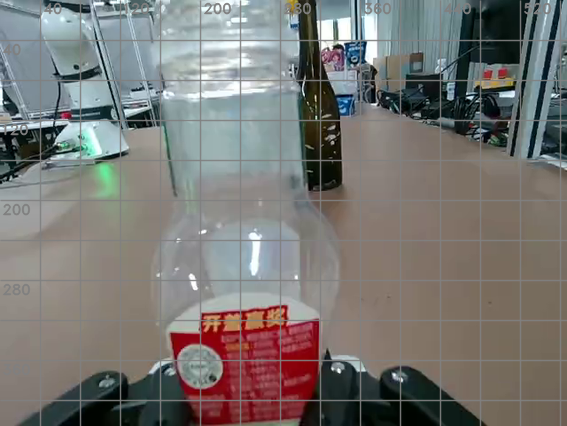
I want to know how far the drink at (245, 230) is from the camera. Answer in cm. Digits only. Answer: 9.0
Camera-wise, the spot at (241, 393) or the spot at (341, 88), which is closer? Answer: spot at (241, 393)
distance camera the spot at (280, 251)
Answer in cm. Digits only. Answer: 9.2
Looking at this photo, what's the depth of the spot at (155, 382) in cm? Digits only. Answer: 10.2
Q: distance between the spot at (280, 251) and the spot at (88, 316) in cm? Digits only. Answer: 31.5
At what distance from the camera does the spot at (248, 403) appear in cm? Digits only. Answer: 9.2
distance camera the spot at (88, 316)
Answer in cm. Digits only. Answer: 32.9
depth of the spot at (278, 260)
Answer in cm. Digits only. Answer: 9.1
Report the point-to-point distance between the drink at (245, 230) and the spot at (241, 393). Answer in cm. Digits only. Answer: 4.3
